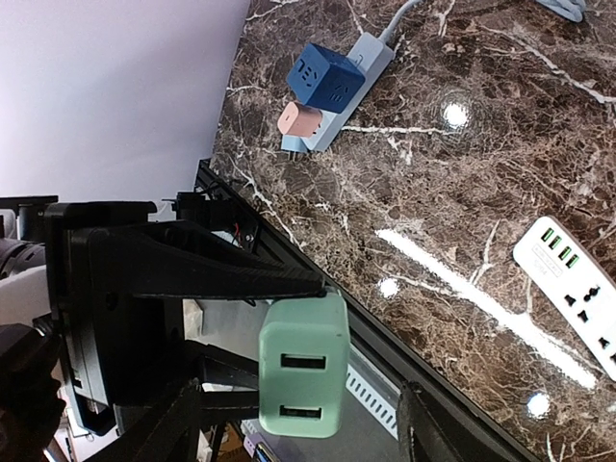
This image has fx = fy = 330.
Would an on-camera flash light the white power strip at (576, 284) more strongly than the blue cube at (323, 79)? -> Yes.
If the image's left-right axis were kept as is, which side of the blue cube at (323, 79) would the white power strip be on: left or right? -> Right.
Someone sees this photo directly on a screen. Which half, right or left, should they look at to find the white power strip? -> Right.
